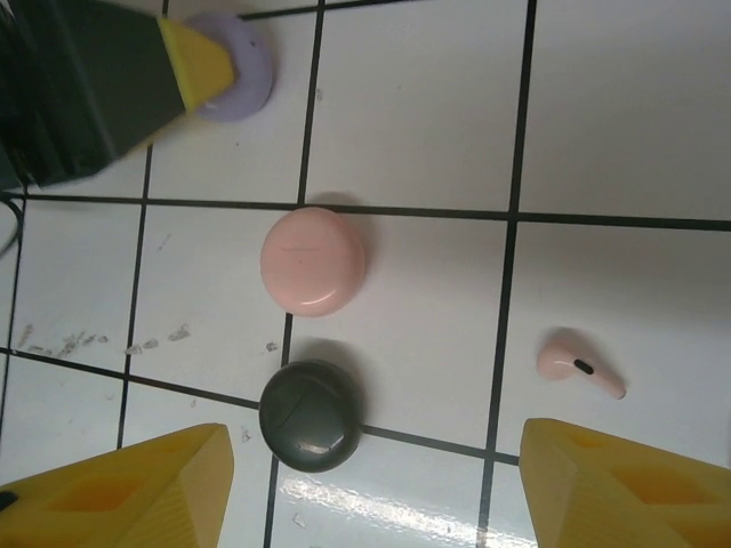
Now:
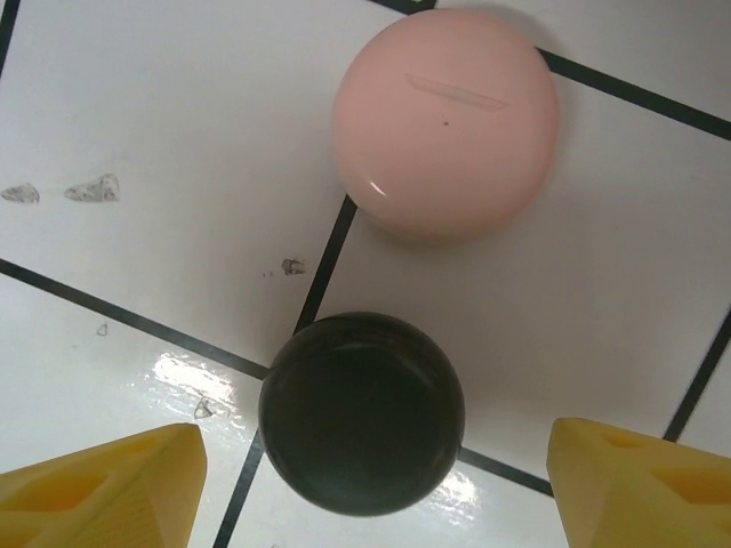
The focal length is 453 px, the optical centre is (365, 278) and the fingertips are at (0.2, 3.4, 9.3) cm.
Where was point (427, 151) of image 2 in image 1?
[297, 276]
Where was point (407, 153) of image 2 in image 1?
[290, 280]
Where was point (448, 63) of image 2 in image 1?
[294, 236]
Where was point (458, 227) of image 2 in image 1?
[324, 307]
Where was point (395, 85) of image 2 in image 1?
[276, 252]
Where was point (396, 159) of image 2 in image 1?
[287, 283]
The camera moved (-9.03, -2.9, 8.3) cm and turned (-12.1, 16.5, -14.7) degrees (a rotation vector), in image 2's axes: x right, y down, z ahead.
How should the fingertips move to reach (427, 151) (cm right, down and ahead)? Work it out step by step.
Match in image 1: (297, 276)
Lens distortion: small
With the camera's turn undone = (297, 276) rotated by (12.1, -16.5, 14.7) degrees = (167, 137)
Parallax in x = 167 - 427 = -260 px
Pixels from centre = 167 - 365 = -198 px
Depth = (focal length * move right - pixels from centre * move ahead) / parallax = (453 * (-9.03) - (-198) * 8.3) / (-260) = (-4090.59 - (-1643.4)) / (-260) = -2447.19 / (-260) = 9.4 cm
Right of the camera = (x - centre x) * depth / focal length = (427 - 365) * 9.4 / 453 = 1.3 cm
Down from the camera = (y - centre y) * depth / focal length = (151 - 278) * 9.4 / 453 = -2.6 cm
From the fingertips = (right, down, depth) - fingertips = (1.3, -2.6, 9.4) - (0.2, 3.4, 9.3) = (1.1, -6.0, 0.1) cm
Would the fingertips close on that exact spot? no
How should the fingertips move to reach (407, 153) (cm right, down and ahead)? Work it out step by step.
Match in image 1: (290, 280)
Lens distortion: small
With the camera's turn undone = (290, 280) rotated by (12.1, -16.5, 14.7) degrees = (157, 139)
Parallax in x = 157 - 407 = -250 px
Pixels from centre = 157 - 365 = -208 px
Depth = (focal length * move right - pixels from centre * move ahead) / parallax = (453 * (-9.03) - (-208) * 8.3) / (-250) = (-4090.59 - (-1726.4)) / (-250) = -2364.19 / (-250) = 9.5 cm
Right of the camera = (x - centre x) * depth / focal length = (407 - 365) * 9.5 / 453 = 0.9 cm
Down from the camera = (y - centre y) * depth / focal length = (153 - 278) * 9.5 / 453 = -2.6 cm
From the fingertips = (right, down, depth) - fingertips = (0.9, -2.6, 9.5) - (0.2, 3.4, 9.3) = (0.7, -6.0, 0.2) cm
Would the fingertips close on that exact spot? no
